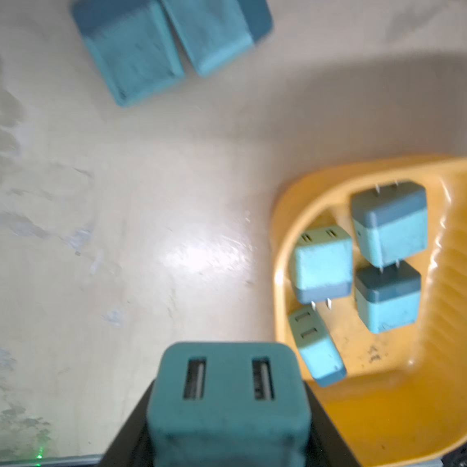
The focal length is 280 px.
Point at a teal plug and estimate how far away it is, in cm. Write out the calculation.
Location: (230, 408)
Edges: (146, 417), (310, 417)
Size in the image = 310 − 146 = 164 px
True size ≈ 3.9 cm
Distance = focal length × true size / size in the image = 280 × 3.9 / 164 = 6.7 cm
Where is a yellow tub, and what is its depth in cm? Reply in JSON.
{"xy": [410, 405], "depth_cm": 26.8}
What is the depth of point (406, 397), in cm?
27.3
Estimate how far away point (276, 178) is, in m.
0.190
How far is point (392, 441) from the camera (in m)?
0.253
